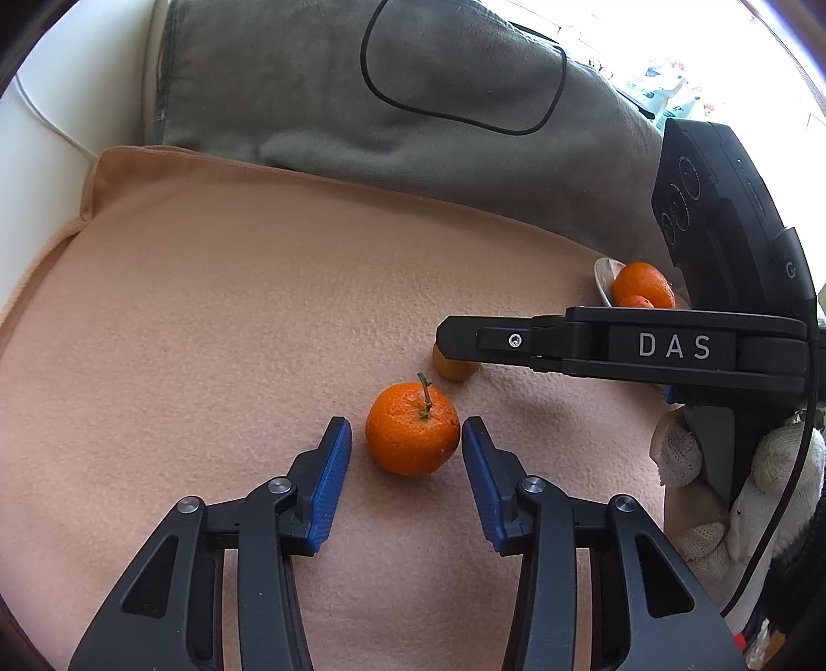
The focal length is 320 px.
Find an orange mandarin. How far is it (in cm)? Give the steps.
Pixel: (413, 430)
Edge pixels: (369, 450), (455, 408)
Span in pixels = sqrt((455 - 369)^2 + (450 - 408)^2) = 96 px
Physical span ≈ 3.5 cm
Depth = focal length * physical span / span in pixels = 320 * 3.5 / 96 = 11.7 cm
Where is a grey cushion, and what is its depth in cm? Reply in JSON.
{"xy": [413, 128], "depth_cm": 20.9}
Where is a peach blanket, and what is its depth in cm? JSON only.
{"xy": [232, 320], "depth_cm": 13.9}
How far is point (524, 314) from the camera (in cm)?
21.1
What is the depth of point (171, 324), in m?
0.125
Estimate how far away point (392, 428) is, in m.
0.108
